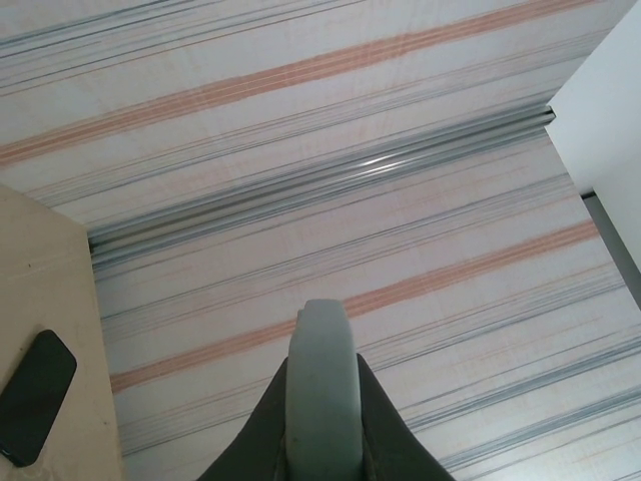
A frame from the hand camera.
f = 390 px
Question: How far from the camera would you say pixel (110, 32) is (m)? Answer in JSON.
Answer: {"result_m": 0.364}

Question: Checking: how far is pixel (296, 251) from my camera right now (m)? Answer in JSON.
Answer: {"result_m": 0.754}

Question: Quick one: depth of pixel (342, 55) (m)? Answer in JSON.
Answer: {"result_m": 0.489}

Question: From this vantage point, how far off is pixel (50, 265) (m)? Answer in JSON.
Answer: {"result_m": 0.561}

